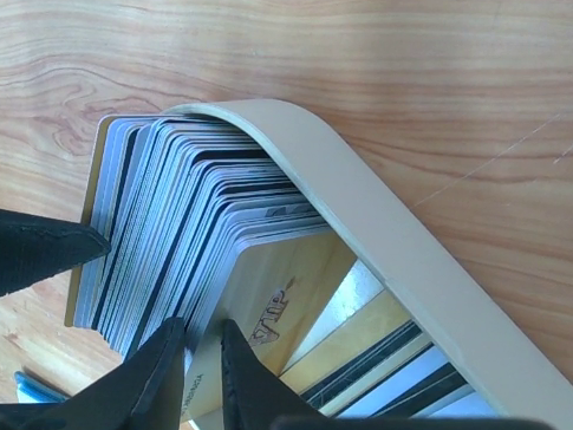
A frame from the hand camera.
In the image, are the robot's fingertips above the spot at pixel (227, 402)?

yes

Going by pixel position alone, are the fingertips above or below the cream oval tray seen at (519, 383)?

above

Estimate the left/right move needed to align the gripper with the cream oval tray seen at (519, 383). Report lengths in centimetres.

7.8 cm to the right

